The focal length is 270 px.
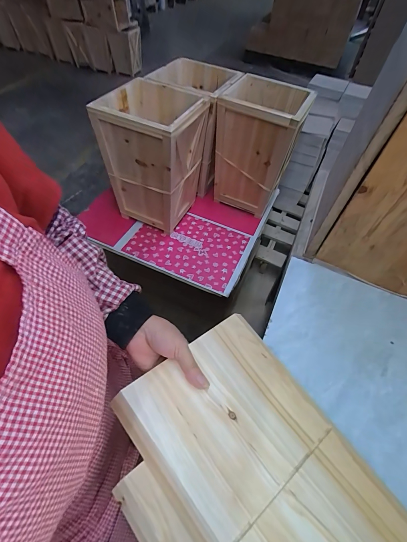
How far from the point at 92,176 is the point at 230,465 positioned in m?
1.94

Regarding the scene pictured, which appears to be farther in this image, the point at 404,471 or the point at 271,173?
the point at 271,173

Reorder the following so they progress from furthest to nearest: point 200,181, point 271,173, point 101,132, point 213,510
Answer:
1. point 200,181
2. point 271,173
3. point 101,132
4. point 213,510

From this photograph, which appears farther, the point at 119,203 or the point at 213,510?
the point at 119,203

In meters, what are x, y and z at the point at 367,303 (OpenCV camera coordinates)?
(0.307, 0.061, 0.513)

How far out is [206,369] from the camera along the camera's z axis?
387 mm

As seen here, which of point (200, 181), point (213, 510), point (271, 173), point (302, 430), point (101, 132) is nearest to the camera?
point (213, 510)

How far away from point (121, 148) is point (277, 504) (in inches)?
32.22

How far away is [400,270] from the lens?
50.3cm

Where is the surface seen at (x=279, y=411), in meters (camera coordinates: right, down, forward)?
(0.101, 0.187, 0.363)

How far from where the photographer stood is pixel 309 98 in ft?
2.70

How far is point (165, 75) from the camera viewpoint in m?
0.94

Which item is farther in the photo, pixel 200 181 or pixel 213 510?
pixel 200 181

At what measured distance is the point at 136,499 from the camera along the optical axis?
1.012ft

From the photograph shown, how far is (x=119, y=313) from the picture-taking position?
1.212 ft

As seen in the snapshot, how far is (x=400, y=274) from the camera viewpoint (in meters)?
0.51

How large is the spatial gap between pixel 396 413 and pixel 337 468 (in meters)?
0.15

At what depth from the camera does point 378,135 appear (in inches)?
15.01

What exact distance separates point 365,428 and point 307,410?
0.345ft

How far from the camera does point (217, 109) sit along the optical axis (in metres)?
0.82

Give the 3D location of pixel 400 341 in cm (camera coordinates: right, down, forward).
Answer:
(34.1, 12.3, 47.4)

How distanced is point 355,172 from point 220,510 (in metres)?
0.49

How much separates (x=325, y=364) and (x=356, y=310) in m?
0.13
